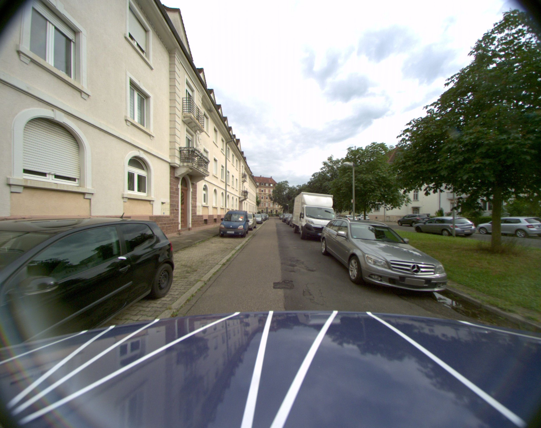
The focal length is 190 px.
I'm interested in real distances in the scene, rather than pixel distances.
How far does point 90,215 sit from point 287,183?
65328mm

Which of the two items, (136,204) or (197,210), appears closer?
(136,204)

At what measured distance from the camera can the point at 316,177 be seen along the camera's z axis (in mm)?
24727

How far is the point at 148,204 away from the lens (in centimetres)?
867

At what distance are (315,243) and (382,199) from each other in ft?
25.8

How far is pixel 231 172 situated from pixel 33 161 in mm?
21131

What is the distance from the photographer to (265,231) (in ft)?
57.4

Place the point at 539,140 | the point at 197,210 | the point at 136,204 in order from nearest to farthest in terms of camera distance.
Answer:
the point at 539,140 < the point at 136,204 < the point at 197,210

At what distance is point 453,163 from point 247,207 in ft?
120

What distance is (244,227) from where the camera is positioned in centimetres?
1230

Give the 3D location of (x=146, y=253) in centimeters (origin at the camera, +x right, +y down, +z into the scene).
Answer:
(-213, 63, 324)

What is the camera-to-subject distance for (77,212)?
18.4 feet

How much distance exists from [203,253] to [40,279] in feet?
18.7

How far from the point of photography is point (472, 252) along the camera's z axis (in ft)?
25.1

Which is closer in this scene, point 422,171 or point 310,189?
point 422,171

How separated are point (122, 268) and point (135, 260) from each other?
29 cm

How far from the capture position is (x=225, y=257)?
7361mm

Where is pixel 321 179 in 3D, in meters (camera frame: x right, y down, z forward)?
(6.31, -4.65, 23.95)

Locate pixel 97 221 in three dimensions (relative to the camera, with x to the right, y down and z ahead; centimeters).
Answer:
(-564, 16, 618)

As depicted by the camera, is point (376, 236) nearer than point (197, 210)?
Yes

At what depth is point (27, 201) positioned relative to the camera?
4.46 metres

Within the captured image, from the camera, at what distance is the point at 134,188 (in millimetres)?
8024

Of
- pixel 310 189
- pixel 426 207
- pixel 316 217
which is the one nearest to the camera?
pixel 316 217
